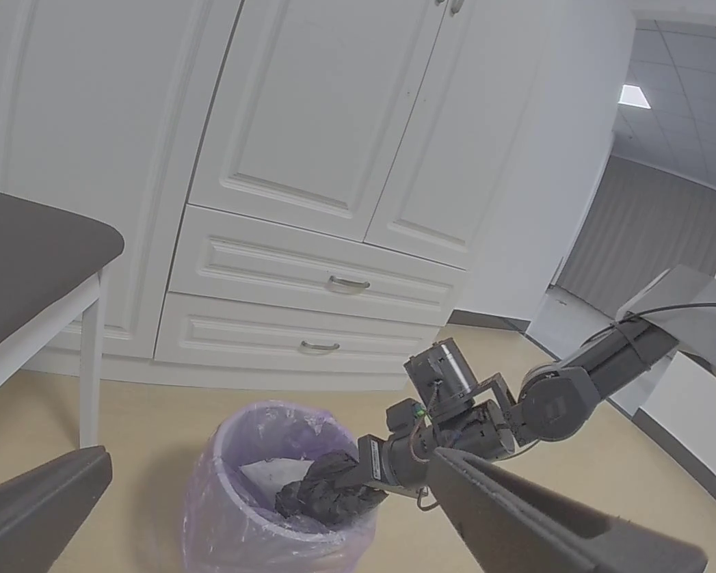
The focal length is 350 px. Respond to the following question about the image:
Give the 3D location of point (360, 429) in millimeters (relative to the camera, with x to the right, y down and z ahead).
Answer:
(18, 378, 919)

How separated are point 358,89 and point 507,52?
44.3 cm

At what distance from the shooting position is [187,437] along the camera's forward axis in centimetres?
64.0

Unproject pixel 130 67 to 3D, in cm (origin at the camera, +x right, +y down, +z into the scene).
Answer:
(-34.2, -35.6, 42.4)

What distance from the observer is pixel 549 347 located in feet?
8.22

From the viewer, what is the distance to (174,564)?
40.5 centimetres

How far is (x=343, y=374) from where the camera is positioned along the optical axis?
996 millimetres

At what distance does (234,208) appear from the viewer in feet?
2.05

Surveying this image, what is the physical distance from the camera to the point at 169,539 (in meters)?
0.44

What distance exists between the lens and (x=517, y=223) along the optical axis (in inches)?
80.49

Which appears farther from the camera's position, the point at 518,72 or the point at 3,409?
the point at 518,72

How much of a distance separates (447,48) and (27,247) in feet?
2.76

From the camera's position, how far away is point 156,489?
50.3 cm

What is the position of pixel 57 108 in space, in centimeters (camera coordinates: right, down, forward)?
(-46.0, -29.2, 38.8)

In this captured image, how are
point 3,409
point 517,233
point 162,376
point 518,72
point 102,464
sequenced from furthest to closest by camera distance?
1. point 517,233
2. point 518,72
3. point 162,376
4. point 3,409
5. point 102,464

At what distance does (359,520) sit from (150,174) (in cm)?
61.2

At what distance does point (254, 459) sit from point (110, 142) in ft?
1.86

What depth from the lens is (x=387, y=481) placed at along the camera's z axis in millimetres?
339

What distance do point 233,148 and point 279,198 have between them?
0.439ft

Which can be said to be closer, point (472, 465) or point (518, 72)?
point (472, 465)

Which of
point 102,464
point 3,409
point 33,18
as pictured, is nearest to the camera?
point 102,464

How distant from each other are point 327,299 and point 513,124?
66.9 cm

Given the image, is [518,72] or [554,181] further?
[554,181]
